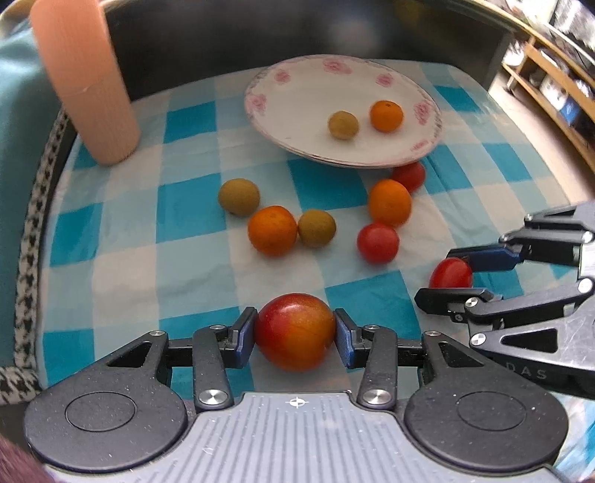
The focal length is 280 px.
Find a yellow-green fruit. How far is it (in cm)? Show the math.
Location: (238, 197)
Edges: (221, 187), (258, 205)
Size in the image = √((258 - 221)² + (205 - 187)²) = 41 px
Real size ≈ 3.0 cm
Distance = focal length · real size / size in the image = 280 · 3.0 / 41 = 20.5 cm
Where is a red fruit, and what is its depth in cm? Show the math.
Location: (376, 239)
Edges: (356, 241), (399, 244)
Size in the image = √((399 - 356)² + (244 - 241)²) = 43 px
Real size ≈ 2.9 cm
Distance = focal length · real size / size in the image = 280 · 2.9 / 43 = 18.9 cm
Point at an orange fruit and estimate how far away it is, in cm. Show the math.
Location: (271, 227)
Edges: (251, 244), (294, 218)
Size in the image = √((294 - 251)² + (244 - 218)²) = 50 px
Real size ≈ 3.2 cm
Distance = focal length · real size / size in the image = 280 · 3.2 / 50 = 17.9 cm
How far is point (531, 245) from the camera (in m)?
0.126
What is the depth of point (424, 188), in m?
0.220
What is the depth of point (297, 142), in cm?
22.4
